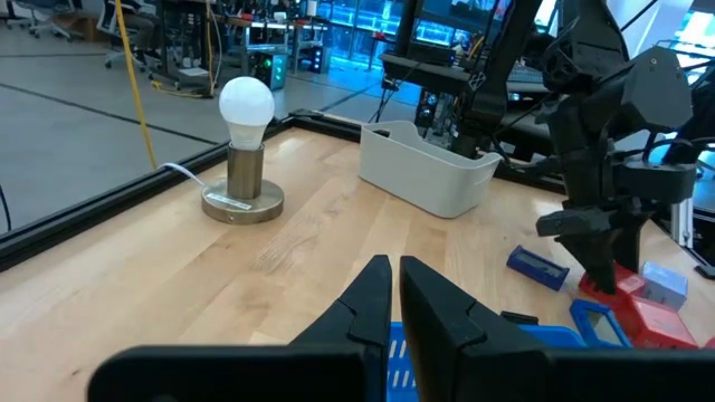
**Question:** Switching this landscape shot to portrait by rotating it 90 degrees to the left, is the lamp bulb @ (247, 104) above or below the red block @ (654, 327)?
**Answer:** Below

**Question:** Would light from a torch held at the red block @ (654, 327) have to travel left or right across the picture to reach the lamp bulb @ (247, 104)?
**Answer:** Left

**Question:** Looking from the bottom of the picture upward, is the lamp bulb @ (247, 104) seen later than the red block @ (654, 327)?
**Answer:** Yes

